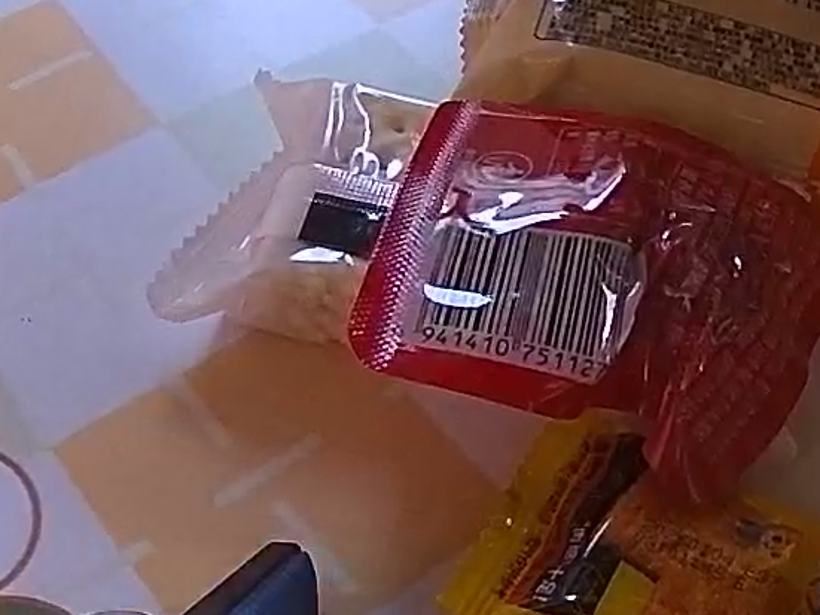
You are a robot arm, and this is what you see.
To centre the red pouch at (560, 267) in the shot, which way should the camera pan, right or left?
A. left B. right
Answer: B
Would a gripper starting at the left edge of the image have less or more risk of hitting the red pouch than one at the right edge?
A. more B. less
Answer: B
